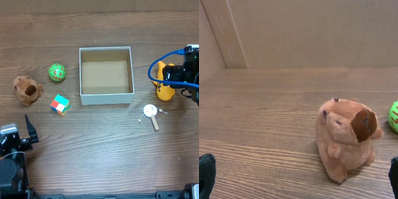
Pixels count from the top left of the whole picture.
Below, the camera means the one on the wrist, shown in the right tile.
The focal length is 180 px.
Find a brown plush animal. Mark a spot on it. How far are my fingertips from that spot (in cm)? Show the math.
Where the fingertips would meet: at (302, 163), depth ≈ 9.5 cm
Brown plush animal: at (346, 136), depth ≈ 21.5 cm
Forward = object depth − fingertip depth = 21.5 − 9.5 = 12.0 cm
Right of the fingertips ≈ 5.1 cm
Down from the fingertips ≈ 1.0 cm
Total distance = √(forward² + right² + down²) = √(12.0² + 5.1² + 1.0²) = 13.1 cm
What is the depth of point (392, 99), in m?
0.41
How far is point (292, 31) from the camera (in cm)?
57.4
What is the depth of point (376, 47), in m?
0.54
